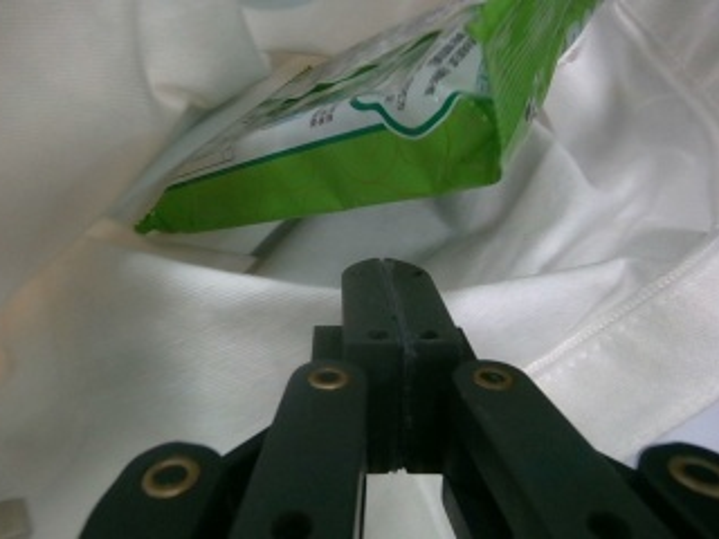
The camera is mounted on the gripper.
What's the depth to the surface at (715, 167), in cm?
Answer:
18.7 centimetres
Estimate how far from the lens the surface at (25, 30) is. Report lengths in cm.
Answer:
11.4 centimetres
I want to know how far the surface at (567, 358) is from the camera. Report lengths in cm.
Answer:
13.8 centimetres
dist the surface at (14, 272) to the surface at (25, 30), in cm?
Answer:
6.2 centimetres
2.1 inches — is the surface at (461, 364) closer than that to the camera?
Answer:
No
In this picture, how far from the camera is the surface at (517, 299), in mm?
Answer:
131 millimetres
